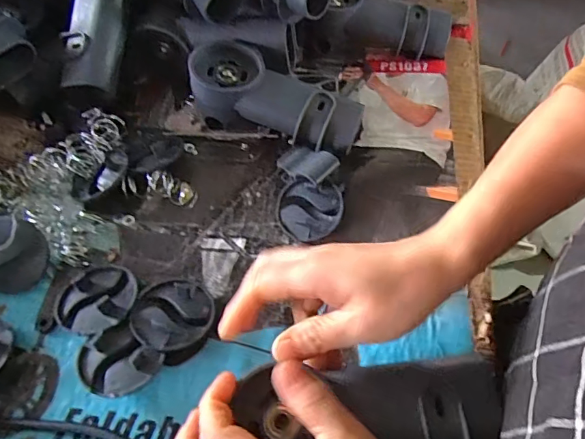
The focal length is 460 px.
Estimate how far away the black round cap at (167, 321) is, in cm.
33.7
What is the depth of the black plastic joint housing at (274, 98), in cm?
43.1
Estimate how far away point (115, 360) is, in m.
0.304
